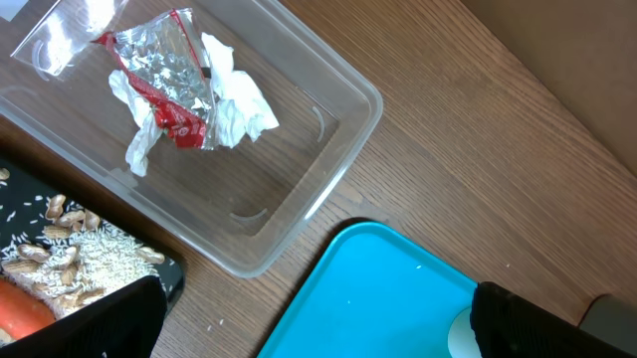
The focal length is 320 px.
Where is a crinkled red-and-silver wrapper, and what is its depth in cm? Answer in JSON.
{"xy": [157, 51], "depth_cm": 27.2}
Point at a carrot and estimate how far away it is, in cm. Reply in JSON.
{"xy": [25, 313], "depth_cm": 28.5}
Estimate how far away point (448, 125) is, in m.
0.381
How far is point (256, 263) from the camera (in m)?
0.257
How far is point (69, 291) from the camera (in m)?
0.302
